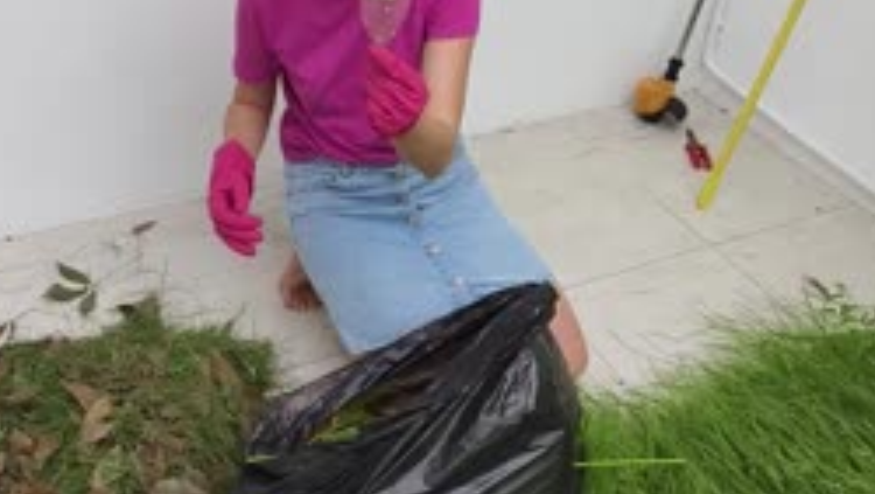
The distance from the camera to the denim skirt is 190 cm.
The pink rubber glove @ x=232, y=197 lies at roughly 180 cm from the camera.
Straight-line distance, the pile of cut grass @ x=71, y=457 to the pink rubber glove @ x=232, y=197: 43 cm.
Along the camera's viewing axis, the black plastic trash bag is 154 cm out.
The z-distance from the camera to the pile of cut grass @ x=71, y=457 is 178 cm.
